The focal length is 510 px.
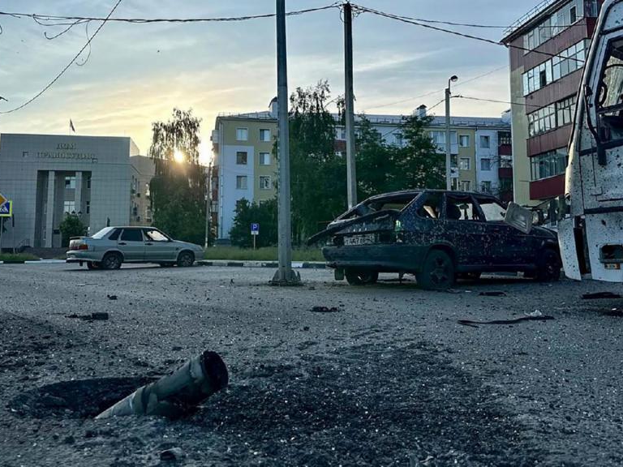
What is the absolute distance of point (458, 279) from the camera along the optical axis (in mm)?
10337

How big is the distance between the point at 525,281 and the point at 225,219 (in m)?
47.7

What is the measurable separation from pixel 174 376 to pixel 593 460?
1.47 meters

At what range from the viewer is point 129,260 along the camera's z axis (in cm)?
1755

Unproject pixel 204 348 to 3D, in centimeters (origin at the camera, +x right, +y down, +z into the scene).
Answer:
(-72, 76, 339)

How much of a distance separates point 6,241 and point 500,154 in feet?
197

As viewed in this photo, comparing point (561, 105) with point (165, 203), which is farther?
point (165, 203)

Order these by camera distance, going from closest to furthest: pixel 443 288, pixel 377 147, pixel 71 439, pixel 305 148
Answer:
pixel 71 439, pixel 443 288, pixel 377 147, pixel 305 148

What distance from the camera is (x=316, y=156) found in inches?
1508

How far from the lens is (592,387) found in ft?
8.26

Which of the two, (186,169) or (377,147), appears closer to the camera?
(377,147)

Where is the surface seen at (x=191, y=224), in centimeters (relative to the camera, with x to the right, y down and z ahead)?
(-1138, -89, 4787)

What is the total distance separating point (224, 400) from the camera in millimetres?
2216

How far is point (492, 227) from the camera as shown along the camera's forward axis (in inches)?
329

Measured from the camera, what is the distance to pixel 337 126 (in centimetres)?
3852

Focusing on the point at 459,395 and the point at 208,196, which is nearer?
the point at 459,395

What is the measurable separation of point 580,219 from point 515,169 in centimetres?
3279

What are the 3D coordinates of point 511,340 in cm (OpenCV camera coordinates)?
(144, 77, 377)

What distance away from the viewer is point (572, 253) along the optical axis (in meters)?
5.35

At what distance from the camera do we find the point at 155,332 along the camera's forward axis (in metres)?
4.01

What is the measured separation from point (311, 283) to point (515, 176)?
98.0ft

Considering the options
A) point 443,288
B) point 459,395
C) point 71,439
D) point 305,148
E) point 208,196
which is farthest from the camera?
point 208,196

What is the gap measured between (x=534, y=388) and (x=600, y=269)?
3.11 m
